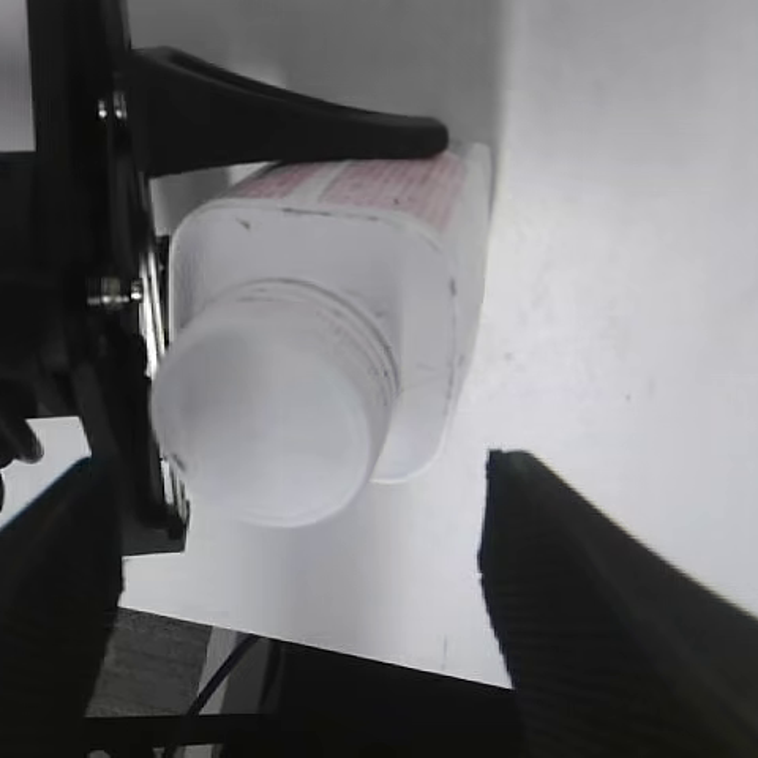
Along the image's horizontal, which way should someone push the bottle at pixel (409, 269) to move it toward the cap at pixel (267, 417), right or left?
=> left
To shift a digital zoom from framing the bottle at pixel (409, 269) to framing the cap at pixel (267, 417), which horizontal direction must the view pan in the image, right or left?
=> left
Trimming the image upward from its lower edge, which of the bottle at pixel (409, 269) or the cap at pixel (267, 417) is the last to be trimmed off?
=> the bottle
